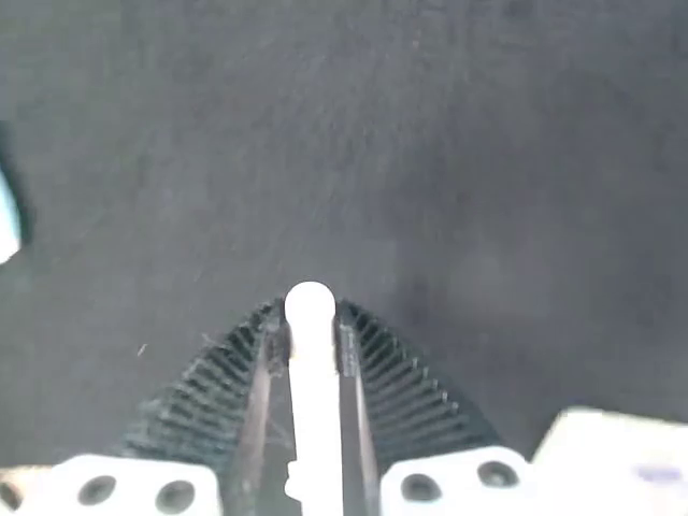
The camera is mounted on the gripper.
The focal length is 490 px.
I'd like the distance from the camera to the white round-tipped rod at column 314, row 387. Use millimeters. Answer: Depth: 129 millimeters.
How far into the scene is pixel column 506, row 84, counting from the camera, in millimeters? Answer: Roughly 135 millimeters.
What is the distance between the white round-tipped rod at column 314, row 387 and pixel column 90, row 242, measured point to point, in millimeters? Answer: 93 millimeters or so.
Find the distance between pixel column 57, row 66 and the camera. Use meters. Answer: Somewhere near 0.138 meters.
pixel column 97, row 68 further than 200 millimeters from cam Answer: no
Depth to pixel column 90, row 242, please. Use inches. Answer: About 6.5 inches.
